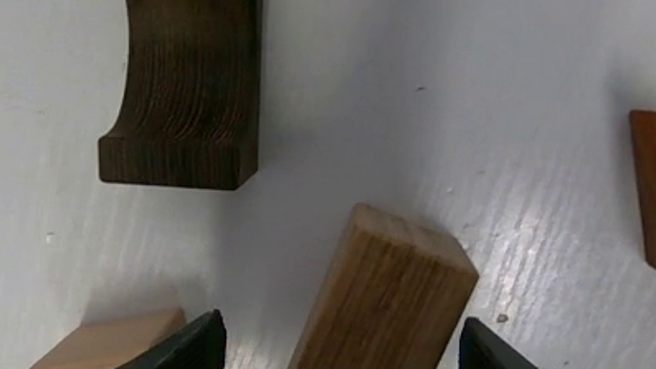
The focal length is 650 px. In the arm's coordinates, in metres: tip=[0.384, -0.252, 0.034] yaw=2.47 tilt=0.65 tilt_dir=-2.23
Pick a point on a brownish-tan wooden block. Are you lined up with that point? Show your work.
Brownish-tan wooden block: at (402, 280)
Going straight down, the gripper lands at: (338, 329)
Error right in the picture: about 0.014 m
Error up in the picture: about 0.013 m
Picture right, in the arm's axes = (cos(yaw), sin(yaw)) = (cos(2.47), sin(2.47)) = (-0.783, 0.622)
Picture up, in the arm's axes = (-sin(yaw), cos(yaw)) = (-0.622, -0.783)
Move = error right * picture right + error up * picture up = 0.014 * (-0.783, 0.622) + 0.013 * (-0.622, -0.783) = (-0.019, -0.001) m
Target = tip + move = (0.384, -0.252) + (-0.019, -0.001) = (0.365, -0.253) m
Length of the move = sqrt((-0.019)^2 + (-0.001)^2) = 0.019 m
Lined up (within 0.02 m)? 0.019 < 0.02, so yes
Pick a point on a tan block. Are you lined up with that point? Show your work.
Tan block: at (96, 348)
Going straight down, the gripper lands at: (338, 329)
Error right in the picture: about -0.060 m
Error up in the picture: about -0.008 m
Picture right, in the arm's axes = (cos(yaw), sin(yaw)) = (cos(2.47), sin(2.47)) = (-0.783, 0.622)
Picture up, in the arm's axes = (-sin(yaw), cos(yaw)) = (-0.622, -0.783)
Move = error right * picture right + error up * picture up = -0.060 * (-0.783, 0.622) + (-0.008) * (-0.622, -0.783) = (0.052, -0.031) m
Target = tip + move = (0.384, -0.252) + (0.052, -0.031) = (0.436, -0.283) m
Length of the move = sqrt(0.052^2 + (-0.031)^2) = 0.061 m
Lined up (within 0.02 m)? 0.061 >= 0.02, so no
